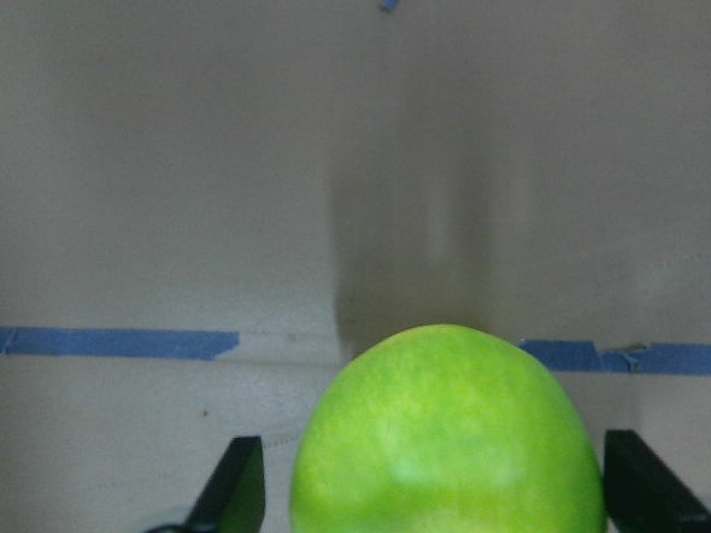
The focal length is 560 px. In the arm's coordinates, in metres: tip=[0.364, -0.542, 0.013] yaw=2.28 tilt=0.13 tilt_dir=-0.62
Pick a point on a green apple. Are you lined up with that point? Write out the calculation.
Green apple: pixel (446, 431)
Spot straight below the gripper: (429, 445)
Error right in the image ≈ 0.005 m
Error up in the image ≈ 0.018 m
Image right, in the arm's axes = (cos(yaw), sin(yaw)) = (cos(2.28), sin(2.28)) = (-0.651, 0.759)
Image up, in the arm's axes = (-sin(yaw), cos(yaw)) = (-0.759, -0.651)
Move = error right × image right + error up × image up = 0.005 × (-0.651, 0.759) + 0.018 × (-0.759, -0.651) = (-0.017, -0.008) m
Goal = tip + move = (0.364, -0.542) + (-0.017, -0.008) = (0.347, -0.550) m
Length of the move = √((-0.017)² + (-0.008)²) = 0.019 m
Lined up (within 0.02 m)? 0.019 < 0.02, so yes
